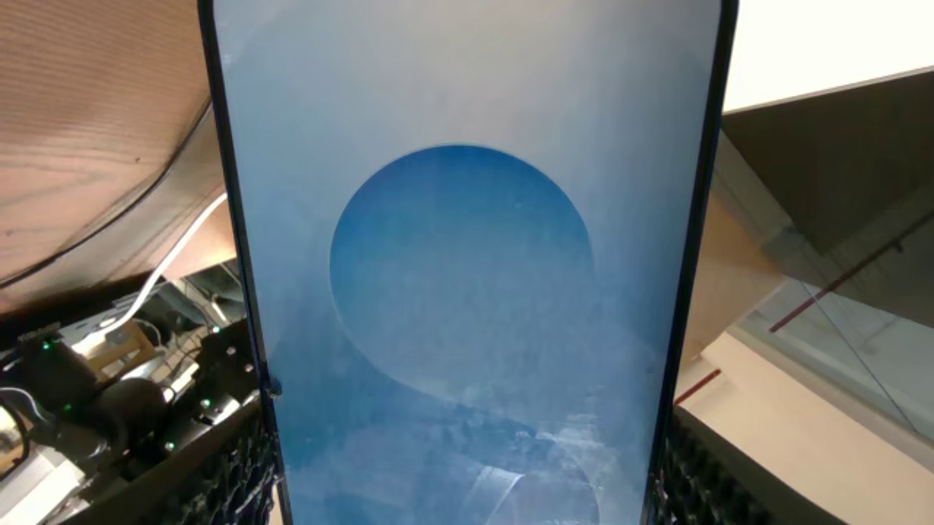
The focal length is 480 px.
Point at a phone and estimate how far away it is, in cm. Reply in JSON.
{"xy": [469, 140], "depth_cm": 7.1}
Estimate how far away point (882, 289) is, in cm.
81.3
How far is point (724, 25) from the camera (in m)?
0.065
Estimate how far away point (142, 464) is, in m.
0.443
